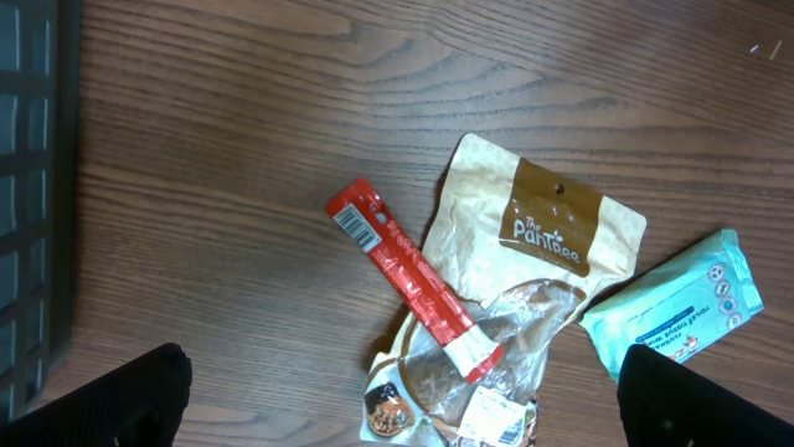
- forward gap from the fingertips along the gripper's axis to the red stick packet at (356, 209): 17 centimetres
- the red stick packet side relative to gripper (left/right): Left
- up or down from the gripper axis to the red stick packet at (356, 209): Down
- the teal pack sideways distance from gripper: 22 centimetres to the right
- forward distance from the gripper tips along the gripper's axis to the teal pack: 17 centimetres
